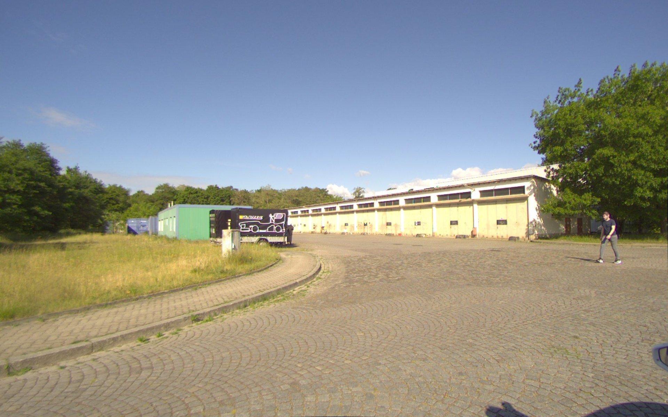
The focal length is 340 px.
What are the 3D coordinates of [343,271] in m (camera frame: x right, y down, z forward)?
(0.25, 1.94, 11.47)

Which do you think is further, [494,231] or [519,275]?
[494,231]

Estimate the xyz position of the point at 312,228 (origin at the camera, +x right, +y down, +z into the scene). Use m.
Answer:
(-4.94, 3.44, 71.51)

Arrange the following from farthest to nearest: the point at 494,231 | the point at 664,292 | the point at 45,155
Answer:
the point at 45,155 → the point at 494,231 → the point at 664,292

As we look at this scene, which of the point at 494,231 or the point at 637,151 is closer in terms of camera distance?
the point at 637,151

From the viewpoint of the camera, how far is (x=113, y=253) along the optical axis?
11.0m

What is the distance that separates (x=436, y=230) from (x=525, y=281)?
3341 cm

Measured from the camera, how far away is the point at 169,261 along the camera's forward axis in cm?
1057

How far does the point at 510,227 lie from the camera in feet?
107

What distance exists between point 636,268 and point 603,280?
317 cm

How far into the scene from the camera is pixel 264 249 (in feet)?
45.4

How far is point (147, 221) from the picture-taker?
4759cm

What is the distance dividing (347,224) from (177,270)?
167ft

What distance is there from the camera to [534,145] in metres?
30.9

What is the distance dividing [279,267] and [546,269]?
833cm

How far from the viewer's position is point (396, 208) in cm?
4766

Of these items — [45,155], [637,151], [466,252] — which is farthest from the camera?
[45,155]

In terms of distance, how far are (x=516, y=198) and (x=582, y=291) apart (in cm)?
2776

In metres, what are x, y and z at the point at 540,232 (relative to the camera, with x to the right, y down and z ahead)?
(18.80, 1.92, 31.62)

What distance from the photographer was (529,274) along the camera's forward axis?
9.70 m

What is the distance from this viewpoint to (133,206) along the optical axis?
60.8 m

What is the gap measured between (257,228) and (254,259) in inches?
342

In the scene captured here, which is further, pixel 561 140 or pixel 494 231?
pixel 494 231
